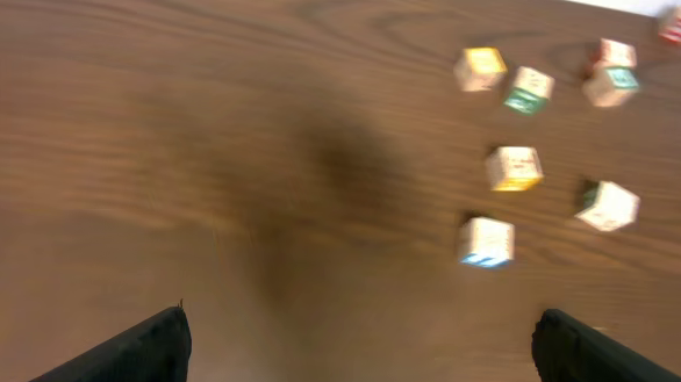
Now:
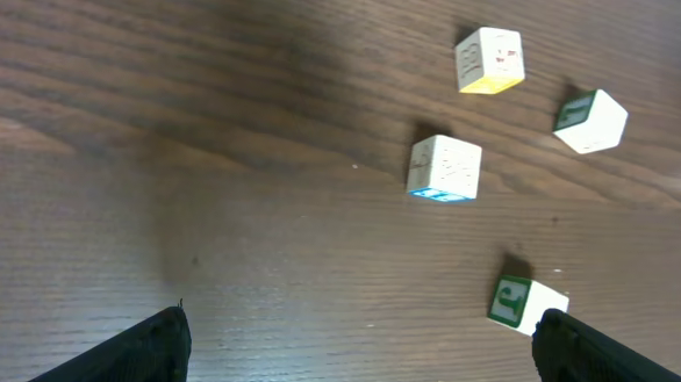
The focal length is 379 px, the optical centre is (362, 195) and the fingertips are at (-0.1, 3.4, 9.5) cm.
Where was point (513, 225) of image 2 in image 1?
[551, 288]
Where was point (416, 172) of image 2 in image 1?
[463, 246]
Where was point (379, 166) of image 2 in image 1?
[436, 243]
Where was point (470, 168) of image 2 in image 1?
[501, 240]
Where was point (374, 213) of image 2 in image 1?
[435, 275]
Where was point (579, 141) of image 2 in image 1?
[597, 221]
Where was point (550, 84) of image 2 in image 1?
[568, 181]
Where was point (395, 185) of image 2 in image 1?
[449, 256]
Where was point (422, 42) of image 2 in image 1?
[461, 159]
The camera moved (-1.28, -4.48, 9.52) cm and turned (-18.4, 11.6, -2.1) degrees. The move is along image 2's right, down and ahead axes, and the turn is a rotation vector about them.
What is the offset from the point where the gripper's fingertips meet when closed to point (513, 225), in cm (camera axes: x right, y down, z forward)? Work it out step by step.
In image 1: (551, 288)
Lens distortion: small
Corrected for the turn = (551, 288) rotated by (18.4, -11.6, 2.1) degrees = (458, 167)
Shift in y = 167 - 225 = -58 px
Pixels from centre = 167 - 195 = -28 px
Depth = (focal length * move down - pixels from centre * move ahead) / shift = (379 * (-4.48) - (-28) * 9.52) / (-58) = (-1697.92 - (-266.56)) / (-58) = -1431.36 / (-58) = 24.7 cm
Right of the camera = (x - centre x) * depth / focal length = (513 - 362) * 24.7 / 379 = 9.8 cm
Down from the camera = (y - centre y) * depth / focal length = (225 - 195) * 24.7 / 379 = 2.0 cm
From the fingertips = (right, down, depth) - fingertips = (9.8, 2.0, 24.7) - (-0.1, 3.4, 9.5) = (9.9, -1.4, 15.2) cm
Would the fingertips close on that exact spot? no
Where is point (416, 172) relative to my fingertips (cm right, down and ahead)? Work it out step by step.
In image 1: (463, 246)
Lens distortion: small
Corrected for the turn = (463, 246) rotated by (18.4, -11.6, 2.1) degrees = (384, 125)
Shift in y = 125 - 172 = -47 px
Pixels from centre = 125 - 195 = -70 px
Depth = (focal length * move down - pixels from centre * move ahead) / shift = (379 * (-4.48) - (-70) * 9.52) / (-47) = (-1697.92 - (-666.4)) / (-47) = -1031.52 / (-47) = 21.9 cm
Right of the camera = (x - centre x) * depth / focal length = (416 - 362) * 21.9 / 379 = 3.1 cm
Down from the camera = (y - centre y) * depth / focal length = (172 - 195) * 21.9 / 379 = -1.3 cm
From the fingertips = (right, down, depth) - fingertips = (3.1, -1.3, 21.9) - (-0.1, 3.4, 9.5) = (3.2, -4.7, 12.4) cm
Would the fingertips close on that exact spot? no
